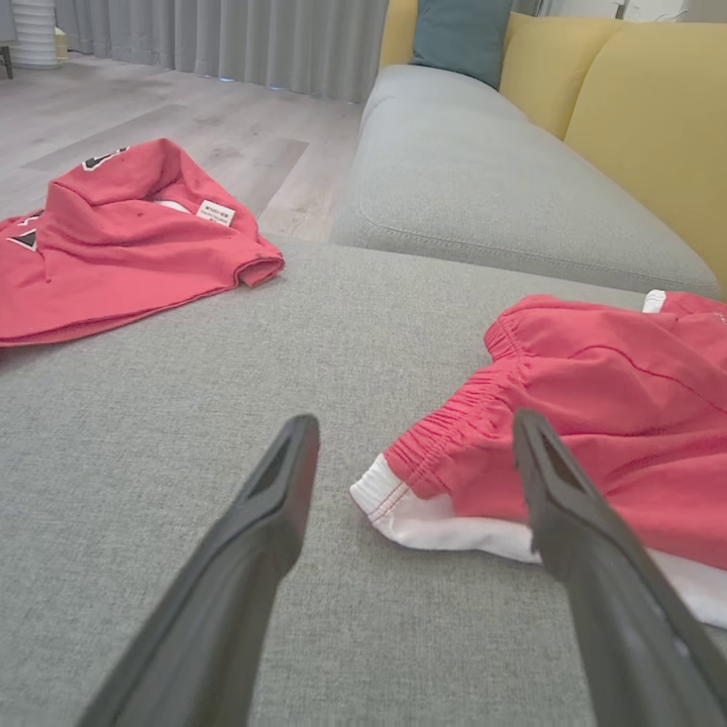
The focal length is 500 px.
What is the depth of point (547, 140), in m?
1.219
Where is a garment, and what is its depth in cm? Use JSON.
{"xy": [141, 240], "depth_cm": 36.3}
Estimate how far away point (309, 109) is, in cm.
288.4
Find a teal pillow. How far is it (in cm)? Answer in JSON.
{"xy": [459, 28], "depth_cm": 233.8}
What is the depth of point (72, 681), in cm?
15.3
